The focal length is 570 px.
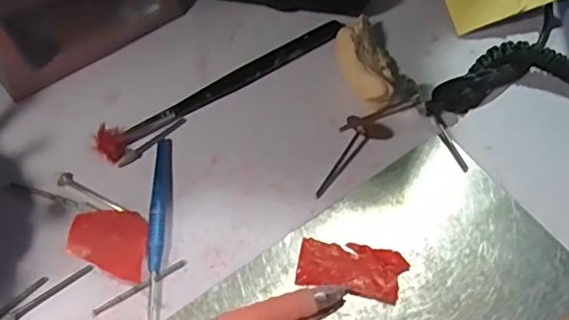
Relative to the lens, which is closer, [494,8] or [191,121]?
[191,121]

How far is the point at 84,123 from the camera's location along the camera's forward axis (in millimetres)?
298

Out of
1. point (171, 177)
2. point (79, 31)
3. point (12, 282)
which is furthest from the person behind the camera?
point (79, 31)

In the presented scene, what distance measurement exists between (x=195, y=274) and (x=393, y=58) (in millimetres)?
165

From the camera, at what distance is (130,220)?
26.7 centimetres

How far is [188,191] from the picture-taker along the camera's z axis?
27.9 cm

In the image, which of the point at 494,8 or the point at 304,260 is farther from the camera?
the point at 494,8

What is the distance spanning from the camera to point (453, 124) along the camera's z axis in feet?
1.000

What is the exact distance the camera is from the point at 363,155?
0.962ft

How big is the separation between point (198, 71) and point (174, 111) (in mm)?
34

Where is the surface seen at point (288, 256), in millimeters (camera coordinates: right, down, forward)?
(2, 44, 261)

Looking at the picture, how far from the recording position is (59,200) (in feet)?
0.892

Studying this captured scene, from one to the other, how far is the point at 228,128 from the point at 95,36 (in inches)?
3.83

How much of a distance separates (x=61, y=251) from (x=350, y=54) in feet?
0.569

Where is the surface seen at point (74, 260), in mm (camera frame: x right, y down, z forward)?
(-95, 46, 258)

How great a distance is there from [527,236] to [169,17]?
225mm

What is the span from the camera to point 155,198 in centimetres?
27.0

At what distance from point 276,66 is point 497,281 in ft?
0.515

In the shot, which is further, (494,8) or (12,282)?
(494,8)

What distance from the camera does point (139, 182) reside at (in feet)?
0.912

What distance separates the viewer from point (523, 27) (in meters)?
0.337

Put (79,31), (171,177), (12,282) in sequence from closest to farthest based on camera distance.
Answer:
(12,282) → (171,177) → (79,31)

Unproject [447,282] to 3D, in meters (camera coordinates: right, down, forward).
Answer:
(0.074, 0.056, 0.256)
